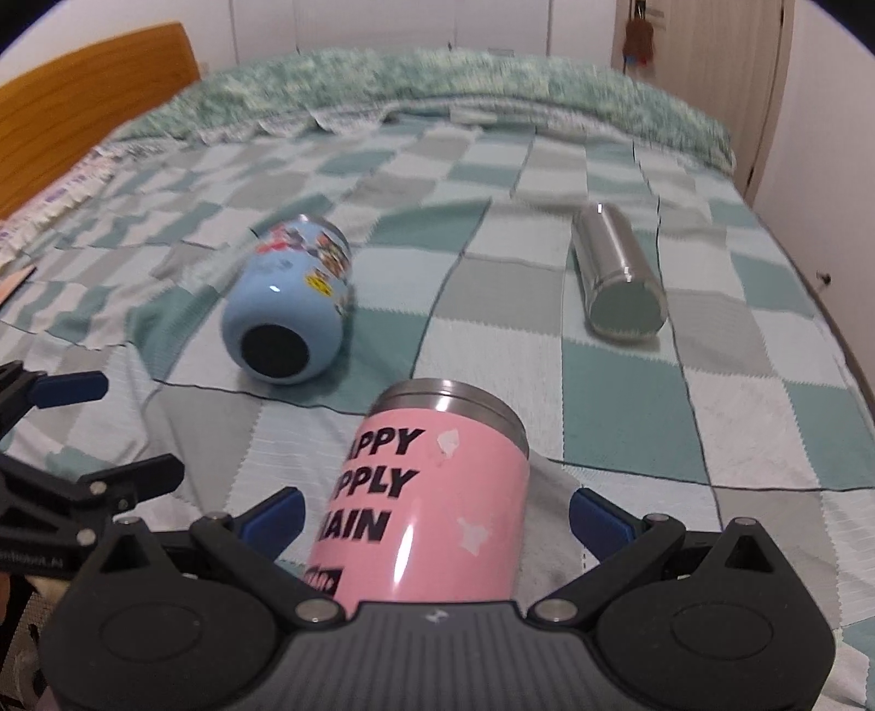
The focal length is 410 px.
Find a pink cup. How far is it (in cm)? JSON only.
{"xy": [432, 493], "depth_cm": 13.0}
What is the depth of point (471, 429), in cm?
14.9
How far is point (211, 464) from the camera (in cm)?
21.6
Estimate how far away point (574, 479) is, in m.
0.20
